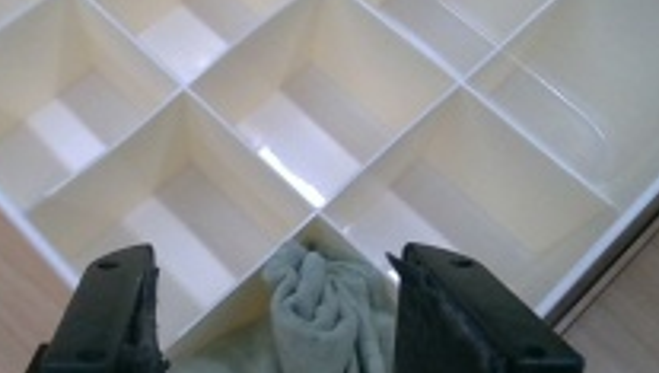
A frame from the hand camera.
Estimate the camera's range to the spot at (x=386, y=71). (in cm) approx. 25.2 cm
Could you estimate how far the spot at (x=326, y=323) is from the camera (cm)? approx. 19.2 cm
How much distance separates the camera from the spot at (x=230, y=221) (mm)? approx. 247 mm
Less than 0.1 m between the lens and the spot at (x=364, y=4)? no
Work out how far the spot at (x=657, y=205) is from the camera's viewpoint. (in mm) approx. 274 mm
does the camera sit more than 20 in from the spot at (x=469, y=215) no
